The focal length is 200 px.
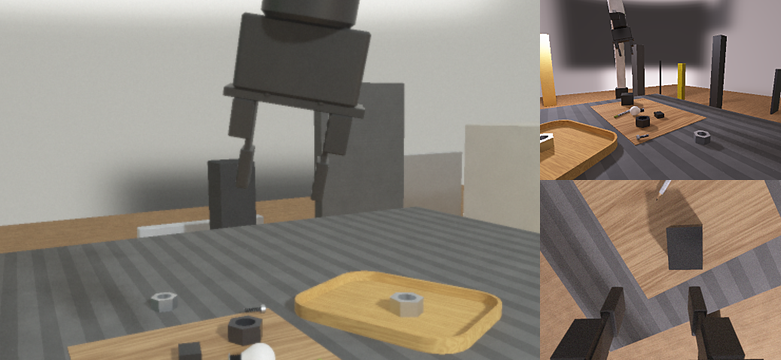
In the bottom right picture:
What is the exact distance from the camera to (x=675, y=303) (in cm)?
37.4

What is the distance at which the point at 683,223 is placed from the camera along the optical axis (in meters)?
0.325

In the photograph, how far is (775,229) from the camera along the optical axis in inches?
11.71

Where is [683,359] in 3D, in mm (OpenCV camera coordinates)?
(133, 526, 1152)

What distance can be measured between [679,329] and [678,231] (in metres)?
0.902

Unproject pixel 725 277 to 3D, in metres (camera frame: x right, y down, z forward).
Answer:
(0.113, 0.014, 0.338)

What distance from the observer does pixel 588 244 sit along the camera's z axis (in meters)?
0.376

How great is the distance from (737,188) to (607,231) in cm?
22.5

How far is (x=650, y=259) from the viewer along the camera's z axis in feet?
1.169

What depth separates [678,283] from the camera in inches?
14.11

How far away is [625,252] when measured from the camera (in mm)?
363

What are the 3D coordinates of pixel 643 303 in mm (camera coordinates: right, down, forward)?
(-33, 65, 388)

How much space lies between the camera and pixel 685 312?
375 mm

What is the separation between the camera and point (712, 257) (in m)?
0.331
